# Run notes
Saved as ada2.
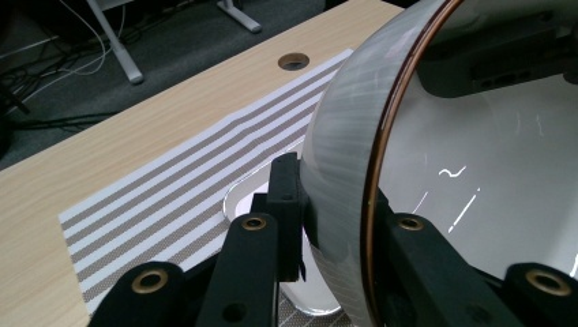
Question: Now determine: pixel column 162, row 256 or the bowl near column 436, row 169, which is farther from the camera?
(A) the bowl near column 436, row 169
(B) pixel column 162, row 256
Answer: (B)

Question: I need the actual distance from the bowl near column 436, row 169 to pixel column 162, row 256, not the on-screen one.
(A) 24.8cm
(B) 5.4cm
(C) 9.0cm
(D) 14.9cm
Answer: (A)

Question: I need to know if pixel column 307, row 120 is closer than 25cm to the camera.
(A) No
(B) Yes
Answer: (A)

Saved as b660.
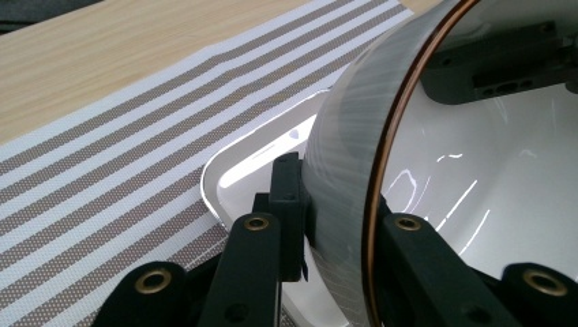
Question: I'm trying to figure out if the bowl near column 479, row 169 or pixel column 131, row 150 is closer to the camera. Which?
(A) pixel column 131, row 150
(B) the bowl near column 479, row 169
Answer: (B)

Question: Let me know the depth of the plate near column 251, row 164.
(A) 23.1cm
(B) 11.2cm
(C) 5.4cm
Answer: (A)

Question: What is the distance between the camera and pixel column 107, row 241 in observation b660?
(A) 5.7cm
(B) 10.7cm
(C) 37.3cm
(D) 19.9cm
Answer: (D)

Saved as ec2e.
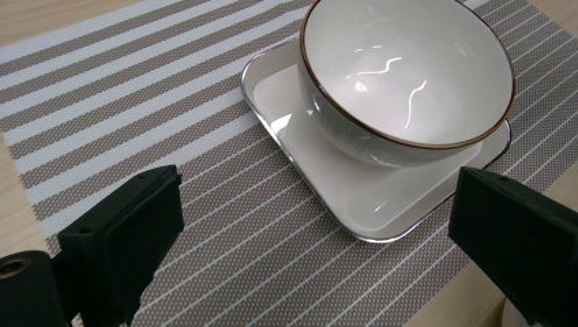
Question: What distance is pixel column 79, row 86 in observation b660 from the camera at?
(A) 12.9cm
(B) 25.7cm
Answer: (B)

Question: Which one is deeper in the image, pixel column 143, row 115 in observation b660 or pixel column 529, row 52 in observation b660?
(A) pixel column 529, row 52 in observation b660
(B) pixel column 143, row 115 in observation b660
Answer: (B)

